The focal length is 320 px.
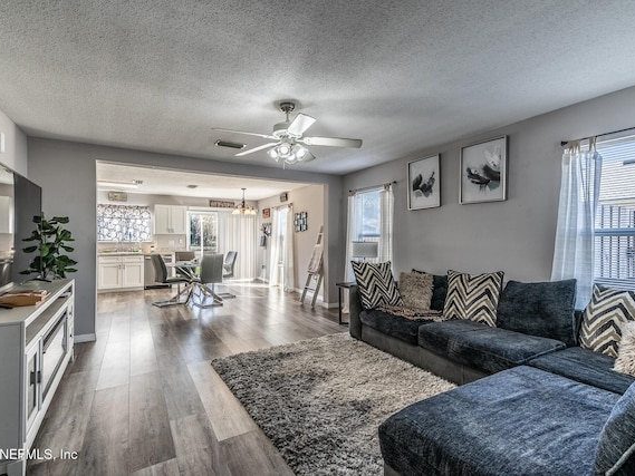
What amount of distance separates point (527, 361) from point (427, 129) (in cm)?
236

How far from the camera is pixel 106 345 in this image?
11.8 feet

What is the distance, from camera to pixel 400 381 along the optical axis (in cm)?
269

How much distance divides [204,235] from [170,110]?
659 cm

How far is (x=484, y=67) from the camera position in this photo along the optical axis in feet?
7.13

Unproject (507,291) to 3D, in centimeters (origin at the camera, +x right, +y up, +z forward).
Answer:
(173, -49, 297)

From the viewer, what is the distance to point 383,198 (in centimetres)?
485

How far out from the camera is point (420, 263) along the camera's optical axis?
433 centimetres

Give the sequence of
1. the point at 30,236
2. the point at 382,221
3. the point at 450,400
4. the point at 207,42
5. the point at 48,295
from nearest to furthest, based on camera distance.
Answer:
the point at 450,400
the point at 207,42
the point at 48,295
the point at 30,236
the point at 382,221

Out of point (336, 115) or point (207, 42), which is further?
point (336, 115)

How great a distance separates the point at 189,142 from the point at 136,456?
122 inches

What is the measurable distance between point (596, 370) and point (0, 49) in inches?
162

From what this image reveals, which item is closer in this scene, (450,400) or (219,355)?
(450,400)

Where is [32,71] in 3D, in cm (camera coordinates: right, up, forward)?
(-197, 115, 217)

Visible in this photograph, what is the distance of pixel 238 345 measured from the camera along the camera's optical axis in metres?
3.63

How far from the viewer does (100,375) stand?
2.81 meters

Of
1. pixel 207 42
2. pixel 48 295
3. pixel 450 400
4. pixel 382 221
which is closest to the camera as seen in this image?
pixel 450 400

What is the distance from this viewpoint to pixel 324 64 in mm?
2103

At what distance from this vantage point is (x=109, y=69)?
2.15 meters

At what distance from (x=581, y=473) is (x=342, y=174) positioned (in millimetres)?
5126

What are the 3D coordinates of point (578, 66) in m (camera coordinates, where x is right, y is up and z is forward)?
(1.74, 1.15, 2.18)

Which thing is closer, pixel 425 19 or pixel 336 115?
pixel 425 19

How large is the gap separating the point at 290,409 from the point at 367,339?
1.60 meters
